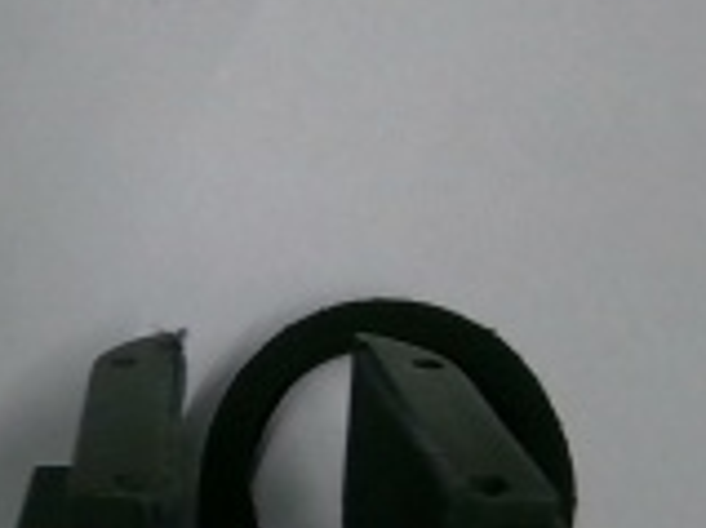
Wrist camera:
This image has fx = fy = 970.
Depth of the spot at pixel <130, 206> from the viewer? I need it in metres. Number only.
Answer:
0.125
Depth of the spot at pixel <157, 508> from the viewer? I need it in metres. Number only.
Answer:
0.070
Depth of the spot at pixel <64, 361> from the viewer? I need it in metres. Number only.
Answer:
0.115
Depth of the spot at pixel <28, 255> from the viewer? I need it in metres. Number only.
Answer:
0.118
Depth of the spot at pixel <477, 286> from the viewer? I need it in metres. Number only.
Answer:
0.137
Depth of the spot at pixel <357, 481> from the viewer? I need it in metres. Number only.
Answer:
0.095
